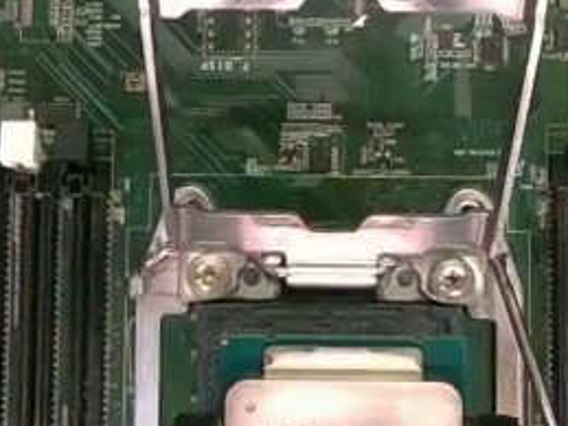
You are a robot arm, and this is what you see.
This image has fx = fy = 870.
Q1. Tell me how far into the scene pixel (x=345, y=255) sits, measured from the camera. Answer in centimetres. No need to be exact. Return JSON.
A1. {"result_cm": 17}

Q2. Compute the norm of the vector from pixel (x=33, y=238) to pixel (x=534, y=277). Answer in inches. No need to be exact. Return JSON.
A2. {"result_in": 4}

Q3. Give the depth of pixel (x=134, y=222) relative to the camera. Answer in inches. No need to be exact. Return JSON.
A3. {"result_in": 7}

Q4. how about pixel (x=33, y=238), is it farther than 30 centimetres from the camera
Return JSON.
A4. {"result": false}

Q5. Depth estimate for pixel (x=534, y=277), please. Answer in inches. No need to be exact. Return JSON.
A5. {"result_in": 7}

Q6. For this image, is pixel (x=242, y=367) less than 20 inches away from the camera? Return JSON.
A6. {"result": true}

